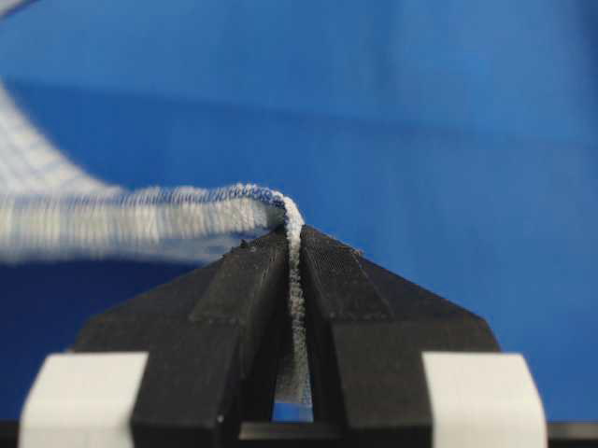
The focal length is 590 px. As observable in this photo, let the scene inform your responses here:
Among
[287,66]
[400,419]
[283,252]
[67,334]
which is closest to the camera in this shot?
[400,419]

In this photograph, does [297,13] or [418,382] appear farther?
[297,13]

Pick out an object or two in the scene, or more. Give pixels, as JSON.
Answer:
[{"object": "hem", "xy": [296, 281]}]

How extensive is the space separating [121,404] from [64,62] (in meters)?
0.298

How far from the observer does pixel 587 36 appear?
0.422 m

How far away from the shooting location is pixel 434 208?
341 mm

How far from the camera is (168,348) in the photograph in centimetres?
8.9

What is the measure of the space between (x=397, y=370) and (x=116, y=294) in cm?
22.5

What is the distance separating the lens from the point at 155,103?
332 millimetres

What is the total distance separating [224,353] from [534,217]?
1.012 feet

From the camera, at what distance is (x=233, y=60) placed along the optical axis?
35.4 centimetres

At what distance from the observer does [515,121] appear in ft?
1.243

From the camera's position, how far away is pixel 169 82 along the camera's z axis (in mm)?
339

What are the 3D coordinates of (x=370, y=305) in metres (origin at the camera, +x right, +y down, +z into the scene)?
(0.014, 0.014, 0.100)

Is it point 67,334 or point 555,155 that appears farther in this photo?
point 555,155

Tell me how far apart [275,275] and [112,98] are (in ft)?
0.779

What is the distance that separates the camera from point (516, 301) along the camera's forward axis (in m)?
0.328

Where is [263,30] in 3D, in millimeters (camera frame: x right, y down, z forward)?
(-15, -118, 367)
